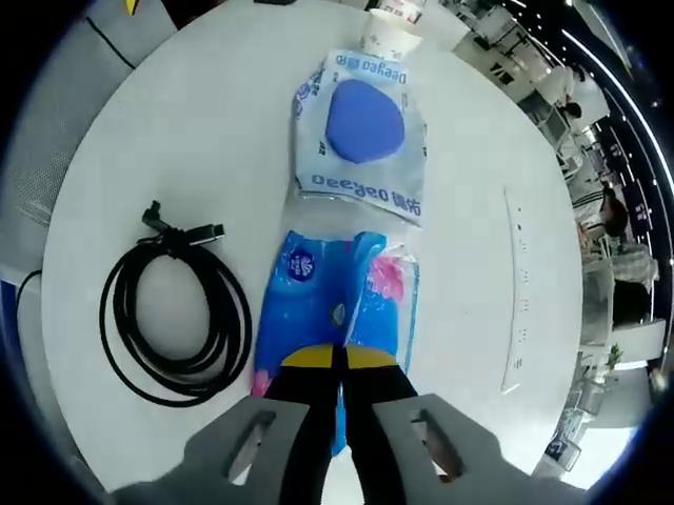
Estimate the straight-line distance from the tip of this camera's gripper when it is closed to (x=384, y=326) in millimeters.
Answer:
21

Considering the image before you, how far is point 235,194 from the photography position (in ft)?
0.465

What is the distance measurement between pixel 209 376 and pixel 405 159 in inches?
8.96

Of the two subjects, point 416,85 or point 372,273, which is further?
point 416,85

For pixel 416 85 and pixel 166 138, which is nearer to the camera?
pixel 166 138

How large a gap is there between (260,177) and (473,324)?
0.232 m

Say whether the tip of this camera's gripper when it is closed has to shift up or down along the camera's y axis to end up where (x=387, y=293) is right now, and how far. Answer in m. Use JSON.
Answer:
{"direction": "up", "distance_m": 0.029}

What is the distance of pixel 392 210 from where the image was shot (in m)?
0.151

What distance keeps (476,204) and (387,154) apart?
12.9 centimetres

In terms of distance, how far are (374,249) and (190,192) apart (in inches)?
5.30

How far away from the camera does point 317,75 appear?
0.589 feet

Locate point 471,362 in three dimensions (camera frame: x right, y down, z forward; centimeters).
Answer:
(13.2, 11.5, 17.5)

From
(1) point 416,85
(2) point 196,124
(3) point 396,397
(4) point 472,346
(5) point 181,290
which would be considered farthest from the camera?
(1) point 416,85

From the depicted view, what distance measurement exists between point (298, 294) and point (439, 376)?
0.147 m

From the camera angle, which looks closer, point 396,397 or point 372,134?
point 396,397

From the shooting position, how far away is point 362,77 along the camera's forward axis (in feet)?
0.639

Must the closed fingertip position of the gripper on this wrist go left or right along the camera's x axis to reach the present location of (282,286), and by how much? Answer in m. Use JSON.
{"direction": "left", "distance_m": 0.046}

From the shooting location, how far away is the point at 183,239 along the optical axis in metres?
0.111

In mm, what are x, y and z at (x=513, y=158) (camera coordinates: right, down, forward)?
(322, -168, 296)

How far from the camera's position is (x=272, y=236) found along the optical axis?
0.144 meters

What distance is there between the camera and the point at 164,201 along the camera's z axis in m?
0.123

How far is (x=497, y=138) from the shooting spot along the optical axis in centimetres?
29.1

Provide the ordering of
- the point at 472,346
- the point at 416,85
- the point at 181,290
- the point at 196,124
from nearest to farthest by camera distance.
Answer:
1. the point at 181,290
2. the point at 196,124
3. the point at 472,346
4. the point at 416,85

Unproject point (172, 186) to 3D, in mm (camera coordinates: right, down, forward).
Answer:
(-125, -46, 127)

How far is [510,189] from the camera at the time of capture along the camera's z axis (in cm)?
26.0

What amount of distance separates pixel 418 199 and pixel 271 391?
0.163 metres

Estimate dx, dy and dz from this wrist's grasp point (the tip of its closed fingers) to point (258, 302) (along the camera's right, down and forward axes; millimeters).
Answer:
(-63, -21, 5)
